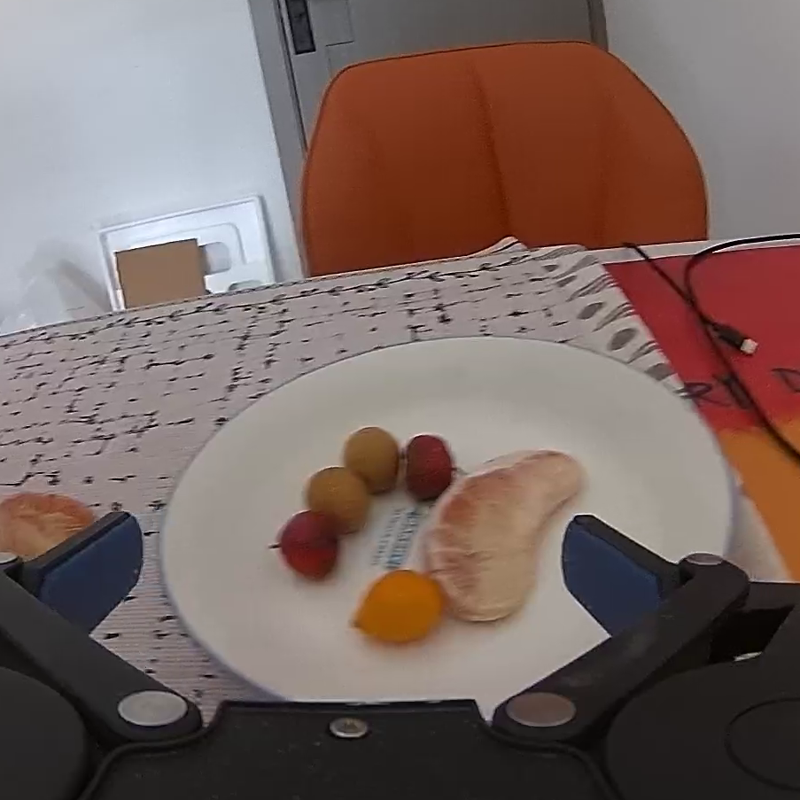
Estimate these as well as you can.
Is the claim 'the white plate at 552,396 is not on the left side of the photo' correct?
yes
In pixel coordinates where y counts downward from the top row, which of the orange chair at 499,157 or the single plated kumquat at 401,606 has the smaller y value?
the orange chair
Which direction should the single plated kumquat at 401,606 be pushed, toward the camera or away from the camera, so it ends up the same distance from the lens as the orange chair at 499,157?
away from the camera
